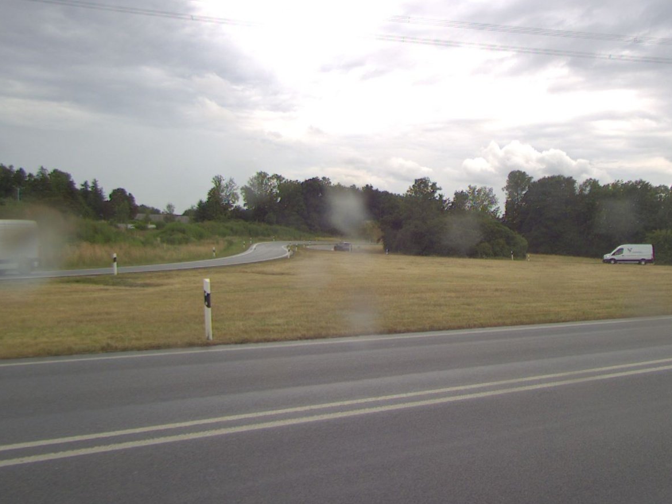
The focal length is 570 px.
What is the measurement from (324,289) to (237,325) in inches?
330

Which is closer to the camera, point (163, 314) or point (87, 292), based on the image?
point (163, 314)

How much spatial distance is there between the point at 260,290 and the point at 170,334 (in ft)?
30.5

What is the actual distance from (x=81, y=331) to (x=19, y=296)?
7687 mm

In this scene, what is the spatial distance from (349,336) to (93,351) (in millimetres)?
4166

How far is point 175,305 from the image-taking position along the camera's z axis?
14897 millimetres

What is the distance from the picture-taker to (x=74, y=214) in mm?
49325

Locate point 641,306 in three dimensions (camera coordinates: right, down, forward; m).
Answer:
(9.54, 1.63, 16.97)

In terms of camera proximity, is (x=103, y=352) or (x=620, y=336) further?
(x=620, y=336)

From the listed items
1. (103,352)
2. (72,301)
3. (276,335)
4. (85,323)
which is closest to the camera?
(103,352)

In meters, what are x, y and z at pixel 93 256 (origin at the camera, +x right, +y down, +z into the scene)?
(-17.43, 0.30, 42.35)

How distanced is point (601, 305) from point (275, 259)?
31.9 metres

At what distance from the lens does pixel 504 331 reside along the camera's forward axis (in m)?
10.9

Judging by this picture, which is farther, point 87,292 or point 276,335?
point 87,292

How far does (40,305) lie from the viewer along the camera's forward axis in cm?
1437

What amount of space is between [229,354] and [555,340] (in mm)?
5709

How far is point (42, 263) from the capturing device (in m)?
30.3

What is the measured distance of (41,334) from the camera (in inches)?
413

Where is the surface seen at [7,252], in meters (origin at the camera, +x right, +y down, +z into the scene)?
(-15.72, 0.03, 28.45)

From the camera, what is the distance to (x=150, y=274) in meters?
29.6

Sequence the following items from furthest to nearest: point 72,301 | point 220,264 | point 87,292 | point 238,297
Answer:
point 220,264 > point 87,292 > point 238,297 > point 72,301

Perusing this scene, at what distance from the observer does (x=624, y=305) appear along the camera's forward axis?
681 inches

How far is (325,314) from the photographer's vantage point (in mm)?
13737
